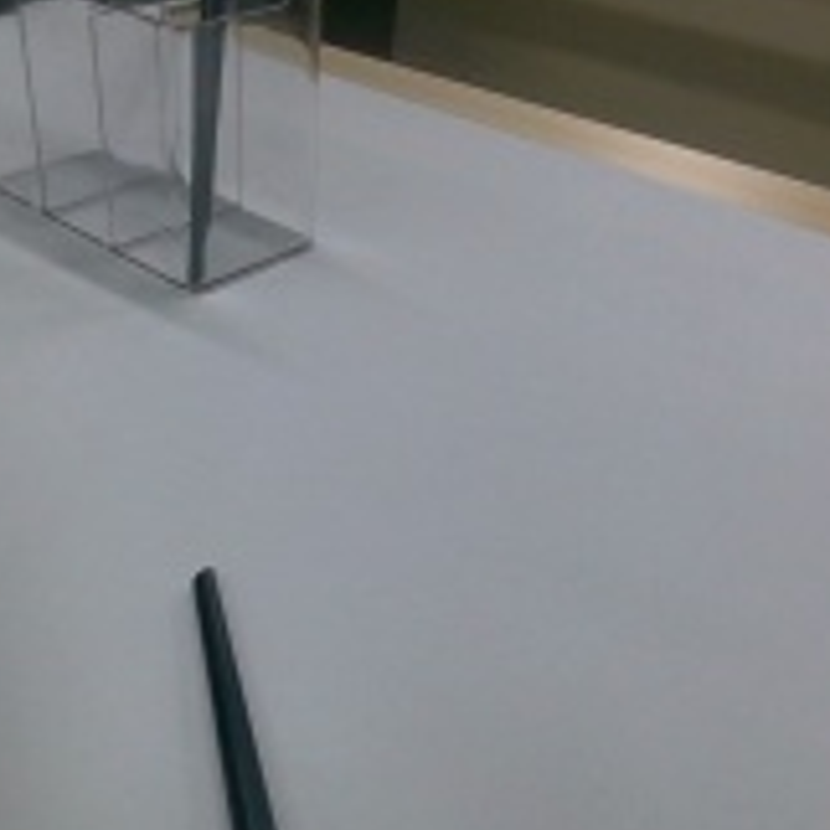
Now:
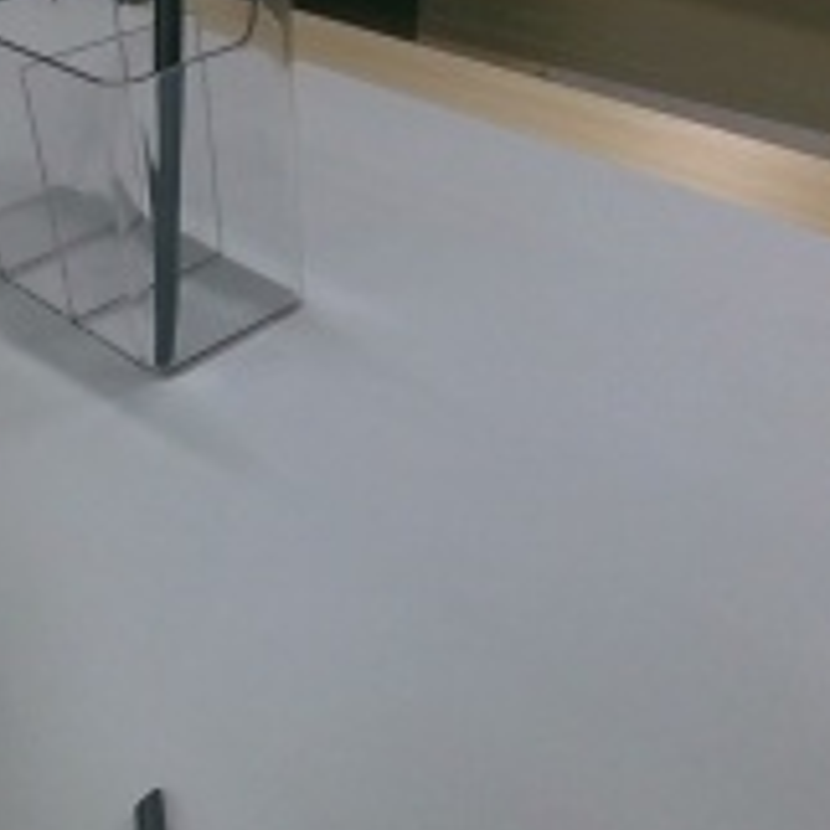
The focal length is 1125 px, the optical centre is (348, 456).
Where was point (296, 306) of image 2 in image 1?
[308, 247]
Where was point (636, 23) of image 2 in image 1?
[594, 89]
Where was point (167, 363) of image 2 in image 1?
[198, 282]
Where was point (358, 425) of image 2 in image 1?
[363, 336]
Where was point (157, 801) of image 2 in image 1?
[211, 584]
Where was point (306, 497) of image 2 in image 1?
[321, 385]
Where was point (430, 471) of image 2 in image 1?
[425, 371]
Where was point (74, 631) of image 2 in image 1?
[127, 471]
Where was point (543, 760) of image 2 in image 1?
[523, 567]
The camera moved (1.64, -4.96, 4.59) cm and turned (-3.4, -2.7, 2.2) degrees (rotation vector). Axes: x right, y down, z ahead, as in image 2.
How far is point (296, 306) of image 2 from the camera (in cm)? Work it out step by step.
Same point in image 1: (308, 247)
Lens distortion: small
With the camera's turn undone = (308, 247) rotated by (3.4, 2.7, -2.2) degrees = (351, 178)
Parallax in y = 178 - 306 = -128 px
Pixels from centre = 178 - 456 = -278 px
Depth = (focal length × move down - pixels from centre × move ahead) / parallax = (1125 × (-4.96) - (-278) × 4.59) / (-128) = (-5580 - (-1276.02)) / (-128) = -4303.98 / (-128) = 33.6 cm
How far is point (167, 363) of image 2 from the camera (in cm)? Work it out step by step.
Same point in image 1: (198, 282)
Lens distortion: small
With the camera's turn undone = (198, 282) rotated by (3.4, 2.7, -2.2) degrees = (242, 219)
Parallax in y = 219 - 363 = -144 px
Pixels from centre = 219 - 456 = -237 px
Depth = (focal length × move down - pixels from centre × move ahead) / parallax = (1125 × (-4.96) - (-237) × 4.59) / (-144) = (-5580 - (-1087.83)) / (-144) = -4492.17 / (-144) = 31.2 cm
